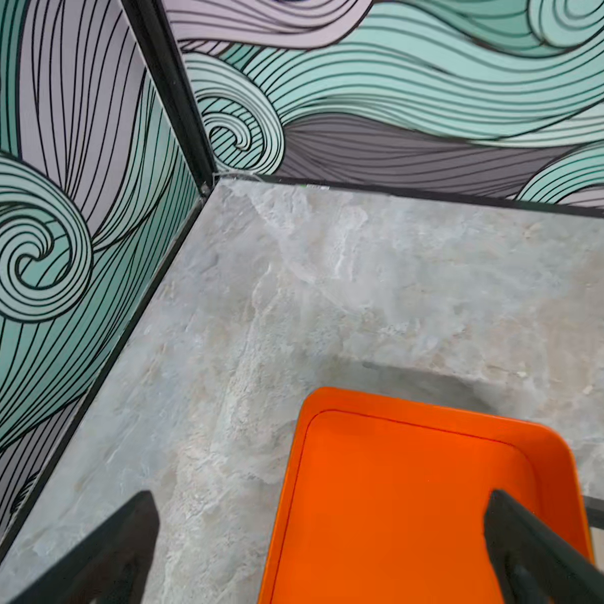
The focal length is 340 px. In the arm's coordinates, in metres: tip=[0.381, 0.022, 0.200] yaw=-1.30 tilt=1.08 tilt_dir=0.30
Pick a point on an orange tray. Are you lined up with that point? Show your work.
Orange tray: pixel (395, 468)
Going straight down, the gripper lands at: (335, 543)
Gap right in the image ≈ 0.050 m
Gap up in the image ≈ 0.046 m
Image right, in the arm's axes = (cos(yaw), sin(yaw)) = (cos(-1.30), sin(-1.30)) = (0.267, -0.964)
Image up, in the arm's axes = (-sin(yaw), cos(yaw)) = (0.964, 0.267)
Move = gap right × image right + gap up × image up = 0.050 × (0.267, -0.964) + 0.046 × (0.964, 0.267) = (0.058, -0.036) m
New position = tip + move = (0.381, 0.022) + (0.058, -0.036) = (0.439, -0.014) m
Distance to move = √(0.058² + (-0.036)²) = 0.068 m
Lined up (within 0.02 m)? 0.068 ≥ 0.02, so no
